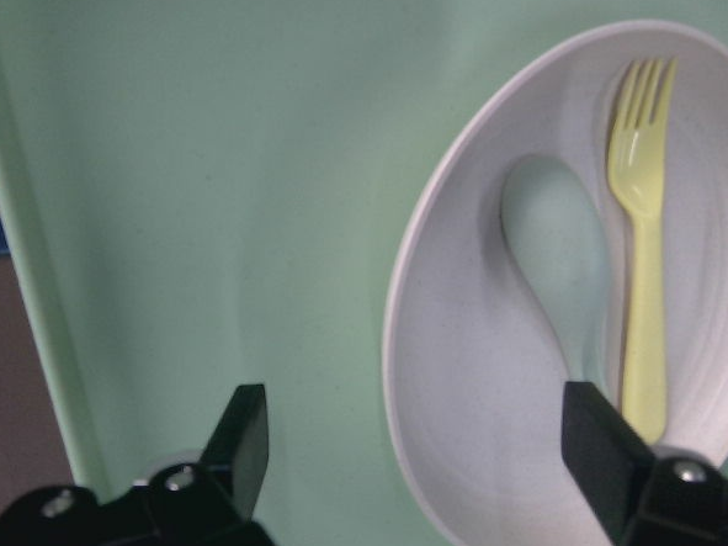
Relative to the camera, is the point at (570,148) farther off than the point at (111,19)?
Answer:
Yes
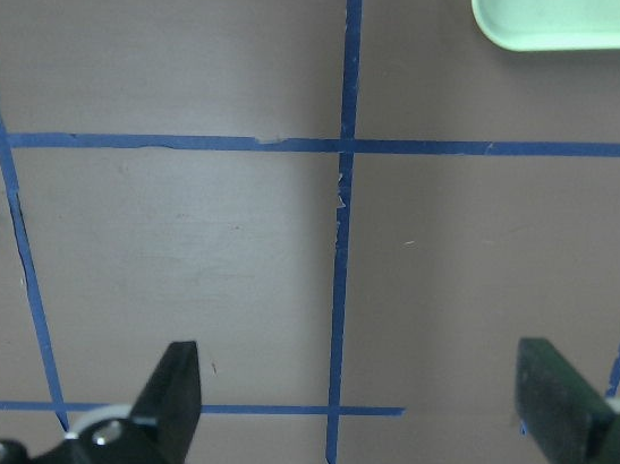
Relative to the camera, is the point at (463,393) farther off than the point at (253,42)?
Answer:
Yes
